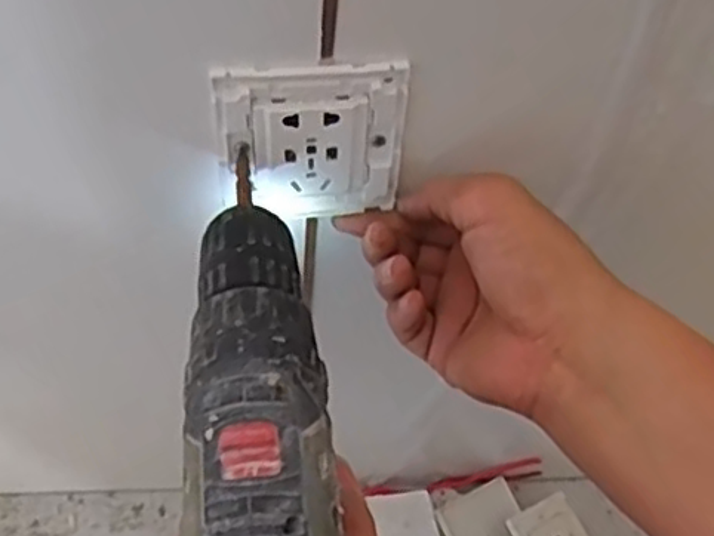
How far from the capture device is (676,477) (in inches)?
12.01

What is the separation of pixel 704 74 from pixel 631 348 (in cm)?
13.0

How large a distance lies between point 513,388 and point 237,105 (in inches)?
6.37

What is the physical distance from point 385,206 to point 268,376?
16.1 cm

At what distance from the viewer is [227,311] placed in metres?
0.298

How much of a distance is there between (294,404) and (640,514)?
0.456 feet

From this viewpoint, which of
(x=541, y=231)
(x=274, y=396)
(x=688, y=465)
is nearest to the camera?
(x=274, y=396)

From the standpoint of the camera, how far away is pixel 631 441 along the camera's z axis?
0.315 meters

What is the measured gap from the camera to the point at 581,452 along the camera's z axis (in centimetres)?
33.0

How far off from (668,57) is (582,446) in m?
0.164

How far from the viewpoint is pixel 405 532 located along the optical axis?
0.676 metres

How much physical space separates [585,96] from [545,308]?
0.107 meters

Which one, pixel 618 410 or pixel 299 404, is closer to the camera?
pixel 299 404

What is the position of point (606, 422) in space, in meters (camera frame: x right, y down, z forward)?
(0.092, 0.057, 0.321)

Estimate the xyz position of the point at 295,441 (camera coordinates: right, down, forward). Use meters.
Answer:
(-0.019, 0.055, 0.266)

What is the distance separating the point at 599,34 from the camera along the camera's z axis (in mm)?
370

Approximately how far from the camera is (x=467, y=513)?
2.203 feet

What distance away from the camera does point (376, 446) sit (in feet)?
2.317

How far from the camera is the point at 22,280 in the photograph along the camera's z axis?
0.454m

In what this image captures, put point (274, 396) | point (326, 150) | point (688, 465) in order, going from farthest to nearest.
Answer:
point (326, 150)
point (688, 465)
point (274, 396)

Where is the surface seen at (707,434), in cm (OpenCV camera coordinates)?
(12.0, 5.8, 30.1)

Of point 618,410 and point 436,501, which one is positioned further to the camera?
point 436,501

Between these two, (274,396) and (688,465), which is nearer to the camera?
(274,396)
